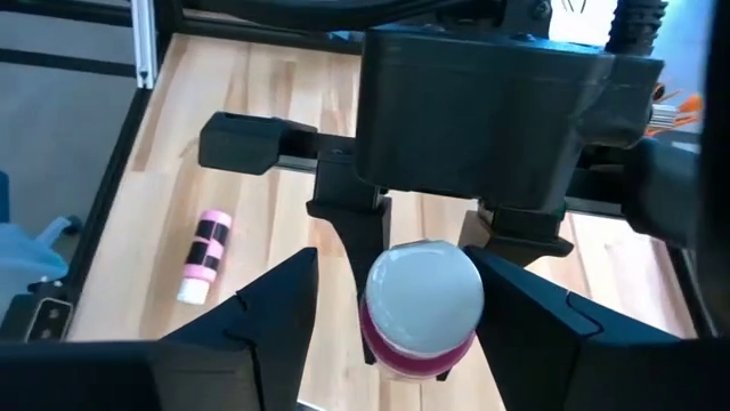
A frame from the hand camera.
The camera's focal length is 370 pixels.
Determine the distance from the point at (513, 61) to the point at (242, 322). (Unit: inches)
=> It's about 3 inches.
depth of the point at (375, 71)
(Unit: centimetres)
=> Roughly 8 centimetres from the viewpoint.
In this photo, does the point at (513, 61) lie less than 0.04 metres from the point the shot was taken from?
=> No
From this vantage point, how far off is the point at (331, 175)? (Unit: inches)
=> Close to 5 inches.
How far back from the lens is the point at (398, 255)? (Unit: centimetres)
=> The point at (398, 255) sits about 9 centimetres away.
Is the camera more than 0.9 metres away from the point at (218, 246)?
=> No
